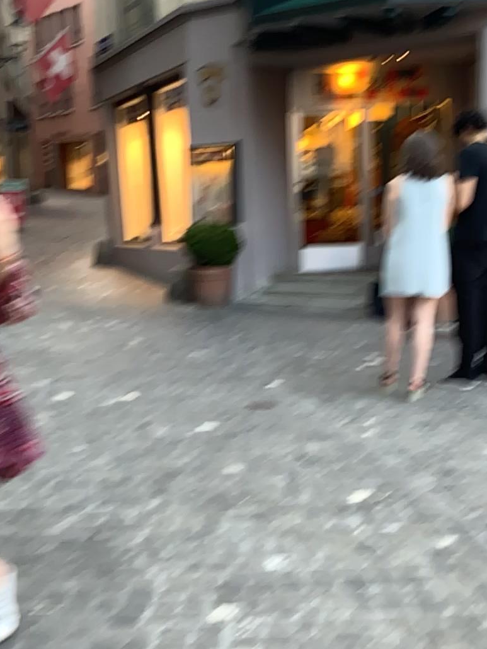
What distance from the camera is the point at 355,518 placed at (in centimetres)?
405

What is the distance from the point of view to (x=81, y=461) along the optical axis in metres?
4.84

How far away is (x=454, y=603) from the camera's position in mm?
3185

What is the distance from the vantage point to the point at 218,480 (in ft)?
15.0

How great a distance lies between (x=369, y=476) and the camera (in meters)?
4.64

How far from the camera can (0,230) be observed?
251 centimetres
